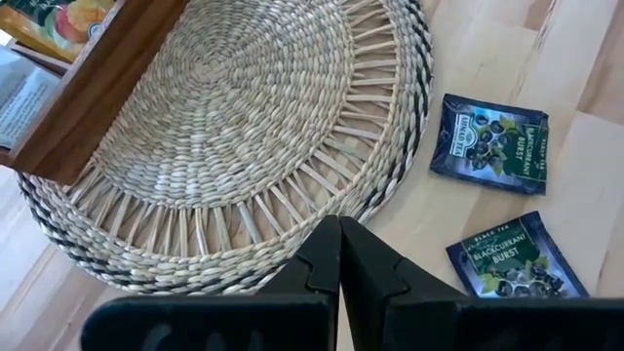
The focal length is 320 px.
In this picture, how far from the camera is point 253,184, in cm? 24.7
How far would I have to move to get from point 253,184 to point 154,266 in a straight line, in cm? 9.8
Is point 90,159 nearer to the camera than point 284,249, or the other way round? point 284,249
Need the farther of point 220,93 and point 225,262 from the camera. point 220,93
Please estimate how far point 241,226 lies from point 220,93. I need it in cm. 11.8
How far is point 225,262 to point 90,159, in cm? 15.9
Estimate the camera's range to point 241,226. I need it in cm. 24.2
